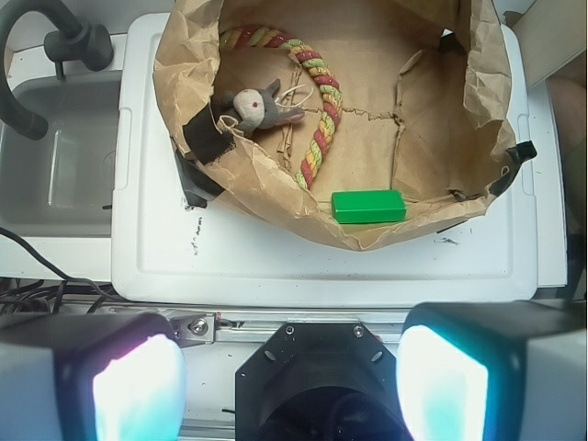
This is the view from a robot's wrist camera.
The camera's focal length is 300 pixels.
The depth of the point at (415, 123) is 11 inches.
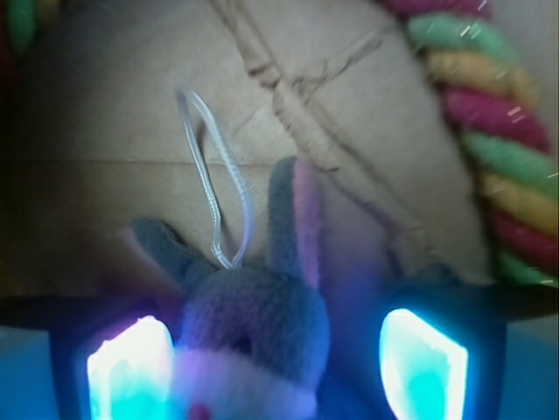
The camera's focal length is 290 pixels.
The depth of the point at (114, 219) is 3 inches.
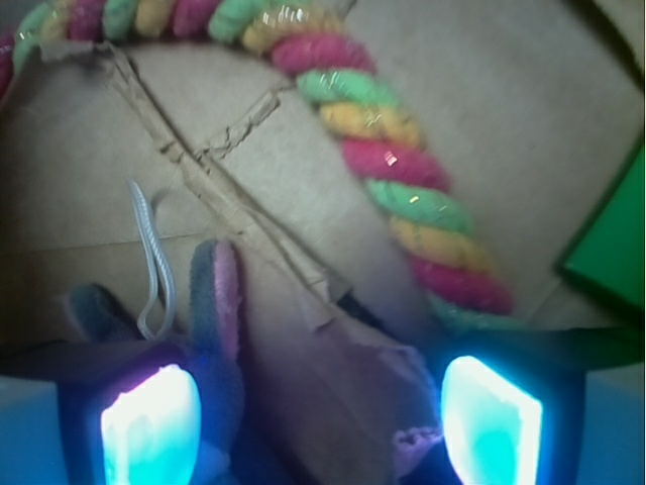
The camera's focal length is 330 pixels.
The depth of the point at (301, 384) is 3 inches.
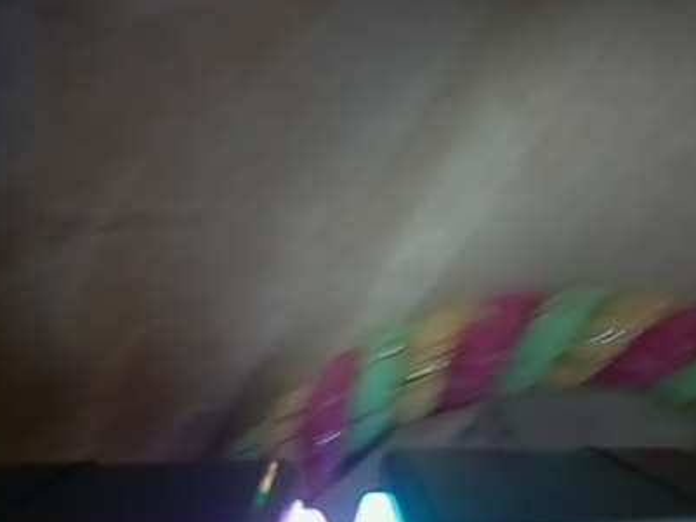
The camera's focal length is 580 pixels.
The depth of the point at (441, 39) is 4 inches.
